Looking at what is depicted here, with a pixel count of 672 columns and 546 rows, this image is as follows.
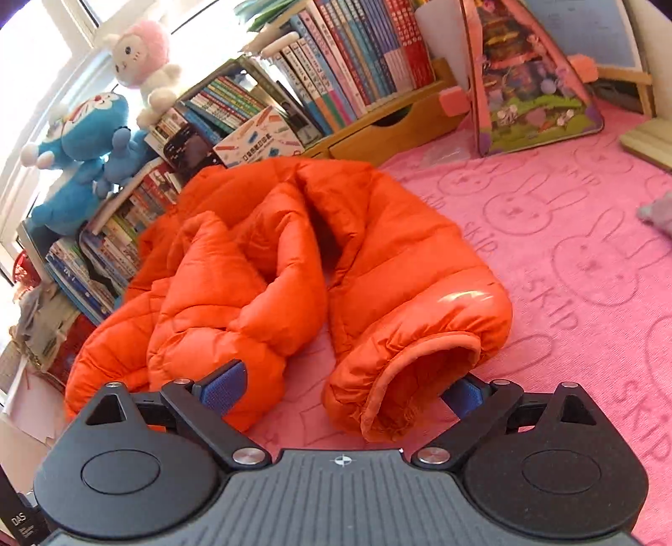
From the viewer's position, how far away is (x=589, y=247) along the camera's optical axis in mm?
182

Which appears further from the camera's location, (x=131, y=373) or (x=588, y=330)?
(x=131, y=373)

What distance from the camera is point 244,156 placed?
1.460 feet

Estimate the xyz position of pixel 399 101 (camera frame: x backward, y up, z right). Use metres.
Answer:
(-0.426, 0.296, 0.089)

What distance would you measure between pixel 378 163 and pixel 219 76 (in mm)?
323

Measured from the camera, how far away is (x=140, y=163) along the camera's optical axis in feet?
1.536

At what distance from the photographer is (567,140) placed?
27.8 centimetres

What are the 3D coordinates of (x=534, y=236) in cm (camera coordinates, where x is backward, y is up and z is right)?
(-22.2, 4.4, 15.8)

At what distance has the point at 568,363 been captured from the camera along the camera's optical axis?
143mm

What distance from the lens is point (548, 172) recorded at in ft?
0.863

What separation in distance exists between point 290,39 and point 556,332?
506mm

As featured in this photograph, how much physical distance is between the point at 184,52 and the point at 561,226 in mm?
671

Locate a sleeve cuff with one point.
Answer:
[416,378]

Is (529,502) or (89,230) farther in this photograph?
(89,230)

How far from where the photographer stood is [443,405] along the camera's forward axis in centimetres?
17.1

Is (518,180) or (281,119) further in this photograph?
(281,119)

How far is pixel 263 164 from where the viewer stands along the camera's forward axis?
0.374 metres

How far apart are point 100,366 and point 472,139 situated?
0.498 m
